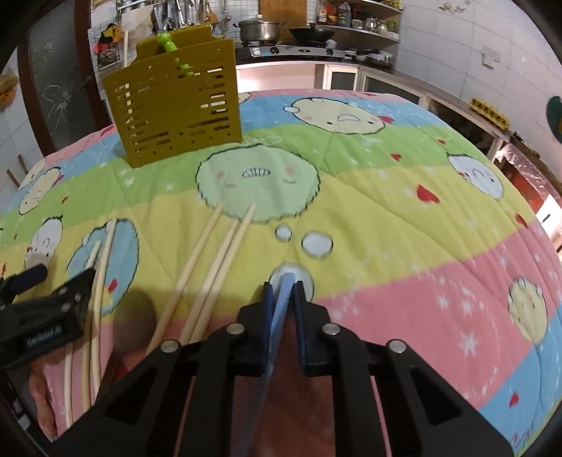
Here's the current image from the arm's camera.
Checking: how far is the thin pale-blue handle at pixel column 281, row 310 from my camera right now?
11.2 centimeters.
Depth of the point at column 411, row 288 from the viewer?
About 12.1 centimeters.
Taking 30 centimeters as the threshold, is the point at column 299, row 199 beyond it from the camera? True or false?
False
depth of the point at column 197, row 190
That's 18.1 centimeters.
